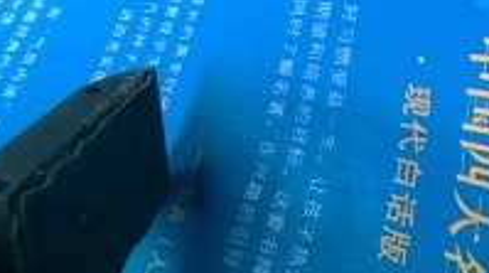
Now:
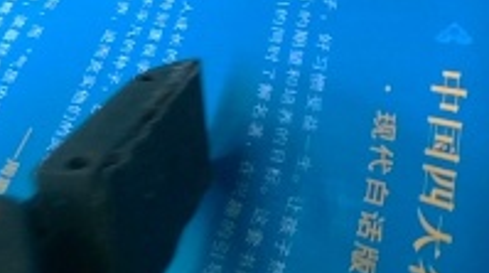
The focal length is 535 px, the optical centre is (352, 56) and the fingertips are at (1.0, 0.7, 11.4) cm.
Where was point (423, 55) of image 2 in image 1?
[460, 22]
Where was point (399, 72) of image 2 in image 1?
[433, 42]
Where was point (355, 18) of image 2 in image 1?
out of view
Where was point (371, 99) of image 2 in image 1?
[402, 72]
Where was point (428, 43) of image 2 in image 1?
[466, 8]
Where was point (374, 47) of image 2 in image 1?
[402, 14]
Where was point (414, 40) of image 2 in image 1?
[449, 7]
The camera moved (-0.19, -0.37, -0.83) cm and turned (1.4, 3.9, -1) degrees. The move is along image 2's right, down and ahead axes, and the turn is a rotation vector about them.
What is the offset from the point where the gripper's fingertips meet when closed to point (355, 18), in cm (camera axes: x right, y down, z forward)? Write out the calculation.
Match in image 1: out of view, so can't triangulate
Depth by eye ~ 10.4 cm
Right of the camera = (x - centre x) * depth / focal length = (355 - 352) * 10.4 / 535 = 0.1 cm
Down from the camera = (y - centre y) * depth / focal length = (18 - 56) * 10.4 / 535 = -0.7 cm
Offset = (right, down, depth) - fingertips = (0.1, -0.7, 10.4) - (1.0, 0.7, 11.4) = (-0.9, -1.4, -1.0) cm
Between the fingers? maybe
